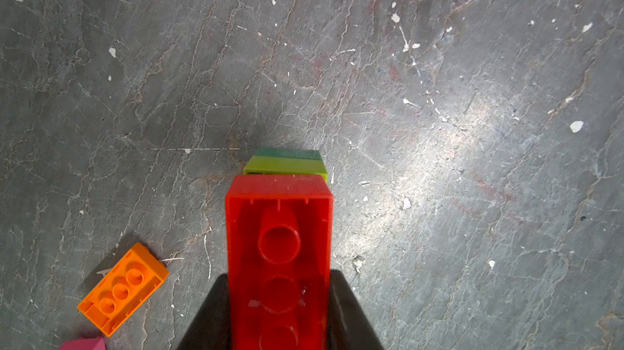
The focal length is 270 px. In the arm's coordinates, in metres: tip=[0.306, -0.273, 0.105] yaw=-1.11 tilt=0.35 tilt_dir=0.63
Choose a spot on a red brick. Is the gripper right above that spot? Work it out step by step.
Red brick: at (279, 242)
Where the gripper would land: (279, 291)
Offset right in the image ≈ 0.000 m
Offset up in the image ≈ 0.025 m
Image right, in the arm's axes = (cos(yaw), sin(yaw)) = (cos(-1.11), sin(-1.11)) = (0.445, -0.896)
Image up, in the arm's axes = (-sin(yaw), cos(yaw)) = (0.896, 0.445)
Move = offset right * image right + offset up * image up = 0.000 * (0.445, -0.896) + 0.025 * (0.896, 0.445) = (0.022, 0.011) m
Goal = tip + move = (0.306, -0.273) + (0.022, 0.011) = (0.328, -0.262) m
Length of the move = sqrt(0.022^2 + 0.011^2) = 0.025 m
Lined up (within 0.02 m)? 0.025 >= 0.02, so no
